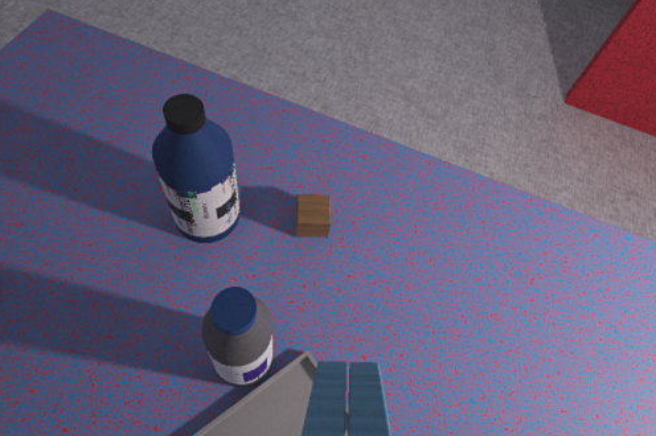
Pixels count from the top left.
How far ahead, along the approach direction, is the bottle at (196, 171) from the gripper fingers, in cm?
29.0cm in the pointing direction.
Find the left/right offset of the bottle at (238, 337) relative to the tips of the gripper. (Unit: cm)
For the bottle at (238, 337): 7.8cm to the left.
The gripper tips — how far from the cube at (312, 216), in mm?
It's 385mm.
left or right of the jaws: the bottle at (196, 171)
For the bottle at (196, 171), it's left.
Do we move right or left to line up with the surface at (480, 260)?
Right, as far as I can tell.
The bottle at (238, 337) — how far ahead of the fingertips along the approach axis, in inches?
About 8.1in.
